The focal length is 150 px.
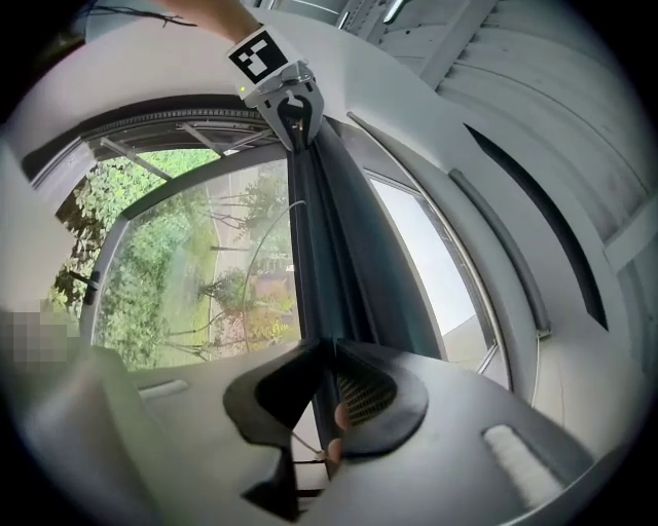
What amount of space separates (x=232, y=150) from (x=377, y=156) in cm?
47.5

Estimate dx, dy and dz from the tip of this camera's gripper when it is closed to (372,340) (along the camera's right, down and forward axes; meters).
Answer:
(0.045, 0.010, 0.011)

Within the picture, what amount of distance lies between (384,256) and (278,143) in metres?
0.448

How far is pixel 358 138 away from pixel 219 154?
42.7 centimetres

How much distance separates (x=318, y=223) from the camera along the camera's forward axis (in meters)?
0.151

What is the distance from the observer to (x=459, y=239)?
0.139m

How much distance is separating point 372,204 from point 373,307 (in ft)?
0.345

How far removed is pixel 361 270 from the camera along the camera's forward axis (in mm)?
130

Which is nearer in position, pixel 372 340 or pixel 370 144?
pixel 372 340

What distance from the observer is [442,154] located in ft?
1.550

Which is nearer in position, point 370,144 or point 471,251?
point 471,251

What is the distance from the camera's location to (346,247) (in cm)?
14.5

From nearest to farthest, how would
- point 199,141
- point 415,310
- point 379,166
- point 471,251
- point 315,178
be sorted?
point 415,310 → point 471,251 → point 315,178 → point 199,141 → point 379,166

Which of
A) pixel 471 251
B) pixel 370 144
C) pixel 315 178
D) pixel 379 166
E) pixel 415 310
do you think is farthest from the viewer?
pixel 379 166

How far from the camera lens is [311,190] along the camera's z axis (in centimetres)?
17.1

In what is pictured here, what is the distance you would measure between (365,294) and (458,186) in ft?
2.509

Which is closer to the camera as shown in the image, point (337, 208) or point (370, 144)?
point (337, 208)

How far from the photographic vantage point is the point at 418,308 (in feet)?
0.364

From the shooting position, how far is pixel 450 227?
0.145 meters

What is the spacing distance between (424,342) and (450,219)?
0.136 metres

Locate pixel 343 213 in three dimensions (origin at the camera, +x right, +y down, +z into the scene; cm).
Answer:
(1.8, -5.2, 15.7)

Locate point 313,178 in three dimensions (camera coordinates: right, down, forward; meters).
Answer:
(-0.017, -0.109, 0.185)

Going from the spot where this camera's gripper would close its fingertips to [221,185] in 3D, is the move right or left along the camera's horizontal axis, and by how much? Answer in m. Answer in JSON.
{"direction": "left", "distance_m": 0.287}

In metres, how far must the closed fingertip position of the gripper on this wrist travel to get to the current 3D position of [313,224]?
0.101

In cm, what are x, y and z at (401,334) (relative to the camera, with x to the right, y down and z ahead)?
(6.1, 5.8, 11.4)

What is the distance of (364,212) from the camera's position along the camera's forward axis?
150 mm
